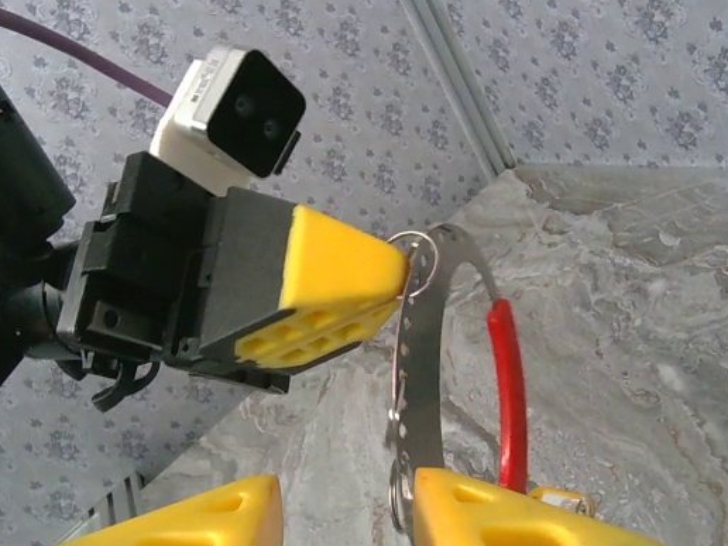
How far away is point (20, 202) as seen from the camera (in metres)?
0.215

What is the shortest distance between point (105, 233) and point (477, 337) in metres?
0.468

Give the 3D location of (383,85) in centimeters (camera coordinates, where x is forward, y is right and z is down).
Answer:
(81.4, 2.7, -27.4)

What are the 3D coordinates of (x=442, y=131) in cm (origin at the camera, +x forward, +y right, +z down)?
(87.6, 12.2, -22.1)

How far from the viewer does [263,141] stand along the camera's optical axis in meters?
0.230

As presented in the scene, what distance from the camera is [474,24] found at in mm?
778

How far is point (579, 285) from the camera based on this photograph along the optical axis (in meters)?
0.572

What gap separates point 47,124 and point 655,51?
2.232ft

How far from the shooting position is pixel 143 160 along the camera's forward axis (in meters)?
0.185

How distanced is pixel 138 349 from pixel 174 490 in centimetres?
54.7

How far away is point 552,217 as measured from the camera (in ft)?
2.291

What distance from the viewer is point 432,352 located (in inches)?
6.46

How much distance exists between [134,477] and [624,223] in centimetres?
69.3

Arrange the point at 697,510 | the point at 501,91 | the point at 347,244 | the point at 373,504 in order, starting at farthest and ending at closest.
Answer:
the point at 501,91, the point at 373,504, the point at 697,510, the point at 347,244

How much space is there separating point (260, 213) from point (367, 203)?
662 millimetres

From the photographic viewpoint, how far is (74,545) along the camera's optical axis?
66mm

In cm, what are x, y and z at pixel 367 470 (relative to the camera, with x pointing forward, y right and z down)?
(52.0, 0.3, 18.9)

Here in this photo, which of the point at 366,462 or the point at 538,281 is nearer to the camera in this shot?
the point at 366,462

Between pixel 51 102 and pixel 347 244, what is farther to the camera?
pixel 51 102

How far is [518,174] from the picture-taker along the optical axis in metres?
0.838

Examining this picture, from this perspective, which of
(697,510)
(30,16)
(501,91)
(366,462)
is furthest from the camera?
(501,91)

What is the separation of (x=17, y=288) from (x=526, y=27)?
676 mm

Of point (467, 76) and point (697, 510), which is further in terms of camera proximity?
point (467, 76)
